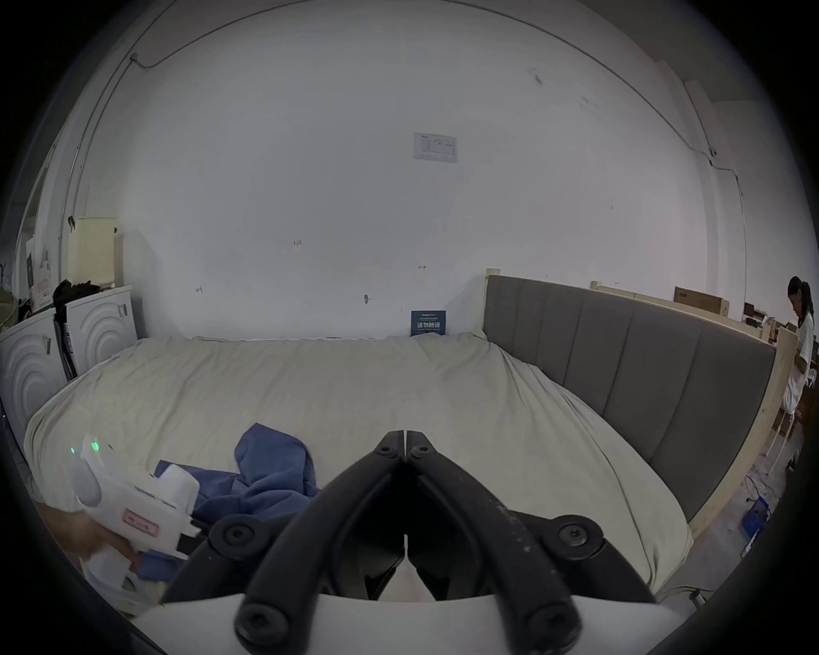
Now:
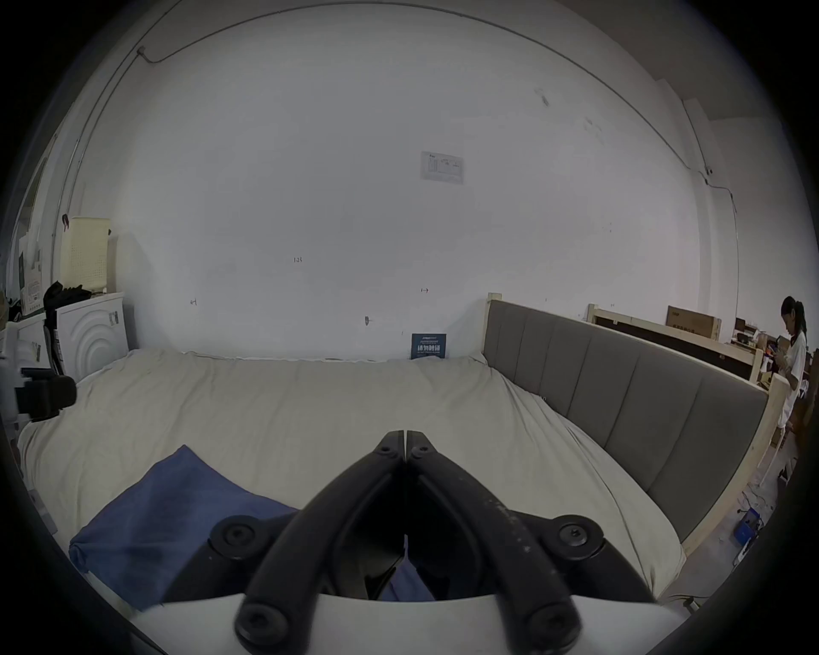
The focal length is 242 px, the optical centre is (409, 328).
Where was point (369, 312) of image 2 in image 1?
[366, 291]
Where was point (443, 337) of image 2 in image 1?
[442, 313]
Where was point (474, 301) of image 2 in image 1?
[472, 278]
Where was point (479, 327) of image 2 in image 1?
[478, 303]
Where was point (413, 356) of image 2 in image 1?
[413, 333]
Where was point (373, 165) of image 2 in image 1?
[366, 149]
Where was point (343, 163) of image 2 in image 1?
[337, 149]
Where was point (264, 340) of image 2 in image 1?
[266, 323]
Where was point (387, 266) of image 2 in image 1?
[383, 245]
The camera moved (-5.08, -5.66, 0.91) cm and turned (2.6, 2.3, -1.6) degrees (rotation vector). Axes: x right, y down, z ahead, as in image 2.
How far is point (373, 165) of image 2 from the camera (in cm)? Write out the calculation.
In image 1: (366, 149)
Lens distortion: too large to triangulate
Depth by eye: about 97.4 cm
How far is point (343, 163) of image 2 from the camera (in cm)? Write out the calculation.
In image 1: (337, 149)
Lens distortion: too large to triangulate
Depth by eye: about 94.7 cm
